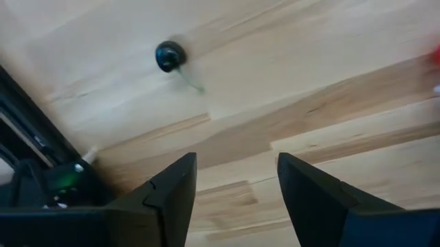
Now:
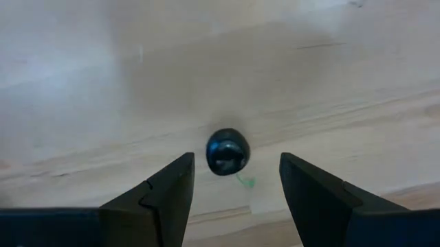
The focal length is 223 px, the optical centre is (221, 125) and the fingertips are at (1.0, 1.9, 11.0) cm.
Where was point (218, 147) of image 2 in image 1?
[162, 52]
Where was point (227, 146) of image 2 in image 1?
[169, 52]
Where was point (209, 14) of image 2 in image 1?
out of view
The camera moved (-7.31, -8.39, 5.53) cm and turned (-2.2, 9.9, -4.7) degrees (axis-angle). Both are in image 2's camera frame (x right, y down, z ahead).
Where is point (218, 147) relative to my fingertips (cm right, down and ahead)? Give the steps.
In image 1: (162, 52)
Lens distortion: small
Without the rotation = (162, 52) rotated by (2.2, -9.9, 4.7) degrees = (124, 31)
Shift in y = 31 - 147 = -116 px
Pixels from centre = 31 - 125 = -94 px
Depth = (focal length × move down - pixels from centre × move ahead) / shift = (223 × (-8.39) - (-94) × 5.53) / (-116) = (-1870.97 - (-519.82)) / (-116) = -1351.15 / (-116) = 11.6 cm
Right of the camera = (x - centre x) × depth / focal length = (218 - 221) × 11.6 / 223 = -0.2 cm
Down from the camera = (y - centre y) × depth / focal length = (147 - 125) × 11.6 / 223 = 1.1 cm
Offset = (right, down, depth) - fingertips = (-0.2, 1.1, 11.6) - (1.0, 1.9, 11.0) = (-1.2, -0.8, 0.6) cm
Would closing now pinch that exact spot? maybe
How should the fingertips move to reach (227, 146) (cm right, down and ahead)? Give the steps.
In image 1: (169, 52)
Lens distortion: small
Without the rotation = (169, 52) rotated by (2.2, -9.9, 4.7) degrees = (132, 32)
Shift in y = 32 - 146 = -114 px
Pixels from centre = 32 - 125 = -93 px
Depth = (focal length × move down - pixels from centre × move ahead) / shift = (223 × (-8.39) - (-93) × 5.53) / (-114) = (-1870.97 - (-514.29)) / (-114) = -1356.68 / (-114) = 11.9 cm
Right of the camera = (x - centre x) × depth / focal length = (227 - 221) × 11.9 / 223 = 0.3 cm
Down from the camera = (y - centre y) × depth / focal length = (146 - 125) × 11.9 / 223 = 1.1 cm
Offset = (right, down, depth) - fingertips = (0.3, 1.1, 11.9) - (1.0, 1.9, 11.0) = (-0.7, -0.8, 0.9) cm
Would closing now pinch that exact spot? maybe
